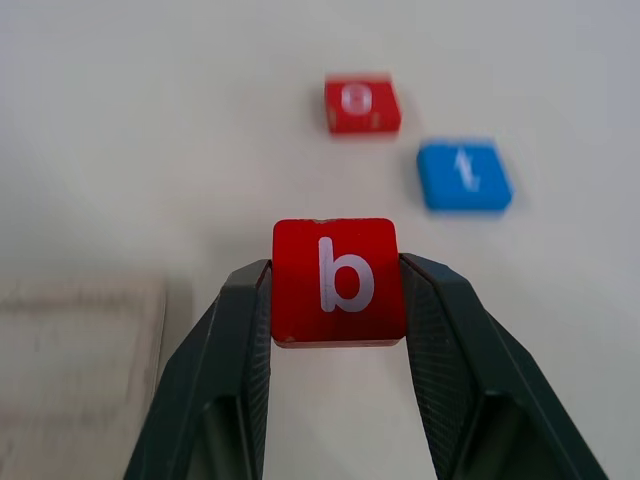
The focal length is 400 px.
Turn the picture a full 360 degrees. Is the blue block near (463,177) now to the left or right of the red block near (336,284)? right
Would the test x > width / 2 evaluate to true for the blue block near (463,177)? yes
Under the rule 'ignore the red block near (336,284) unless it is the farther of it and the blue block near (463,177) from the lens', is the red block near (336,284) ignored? yes
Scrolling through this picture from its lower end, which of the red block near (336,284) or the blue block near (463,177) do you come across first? the red block
